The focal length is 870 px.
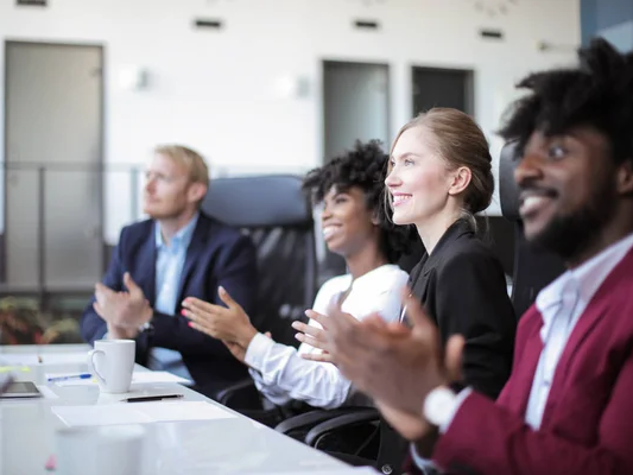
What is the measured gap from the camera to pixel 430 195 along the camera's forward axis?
5.91ft

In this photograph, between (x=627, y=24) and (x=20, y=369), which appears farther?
(x=627, y=24)

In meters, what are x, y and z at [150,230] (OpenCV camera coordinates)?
(-0.60, -0.02, 3.14)

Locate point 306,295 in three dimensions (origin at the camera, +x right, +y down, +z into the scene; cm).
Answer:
(-3, 21, 314)

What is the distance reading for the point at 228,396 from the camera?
92.9 inches

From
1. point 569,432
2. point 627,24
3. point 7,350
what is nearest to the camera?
point 569,432

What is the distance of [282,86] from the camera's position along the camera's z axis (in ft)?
25.1

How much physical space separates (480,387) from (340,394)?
0.64 meters

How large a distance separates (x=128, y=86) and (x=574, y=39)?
176 inches

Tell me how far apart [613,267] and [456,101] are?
24.3 ft

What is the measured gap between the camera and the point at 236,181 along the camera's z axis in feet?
10.8

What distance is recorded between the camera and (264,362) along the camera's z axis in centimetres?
203

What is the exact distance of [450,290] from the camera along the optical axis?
4.97 ft

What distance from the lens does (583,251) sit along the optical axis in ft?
3.54

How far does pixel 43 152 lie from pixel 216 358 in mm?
4701

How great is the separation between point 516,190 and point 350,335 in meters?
1.16

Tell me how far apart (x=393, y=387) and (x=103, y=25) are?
6.85 m

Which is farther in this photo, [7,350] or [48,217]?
[48,217]

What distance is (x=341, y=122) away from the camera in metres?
7.91

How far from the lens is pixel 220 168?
660cm

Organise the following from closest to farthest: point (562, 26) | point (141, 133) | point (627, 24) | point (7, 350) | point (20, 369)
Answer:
point (20, 369)
point (7, 350)
point (627, 24)
point (141, 133)
point (562, 26)

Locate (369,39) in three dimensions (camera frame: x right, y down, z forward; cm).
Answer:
(49, -182, 798)

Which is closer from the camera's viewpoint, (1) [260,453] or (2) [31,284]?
(1) [260,453]
